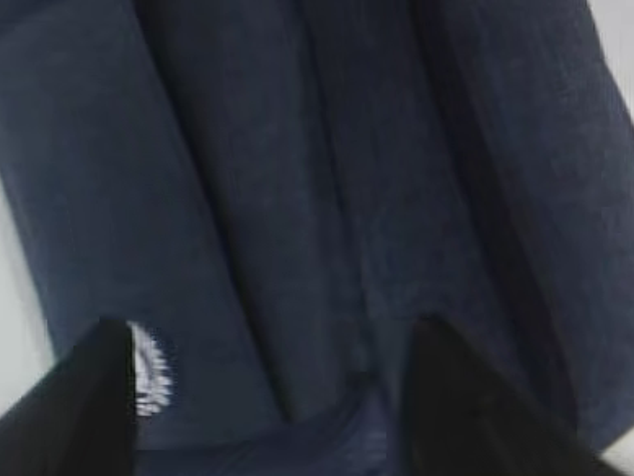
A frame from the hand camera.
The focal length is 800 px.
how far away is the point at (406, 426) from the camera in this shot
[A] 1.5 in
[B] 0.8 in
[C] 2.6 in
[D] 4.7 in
D
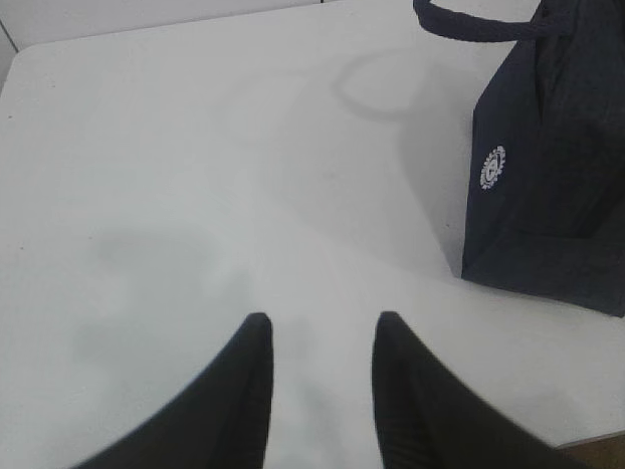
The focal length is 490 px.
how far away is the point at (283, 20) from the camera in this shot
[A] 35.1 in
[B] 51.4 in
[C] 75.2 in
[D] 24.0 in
D
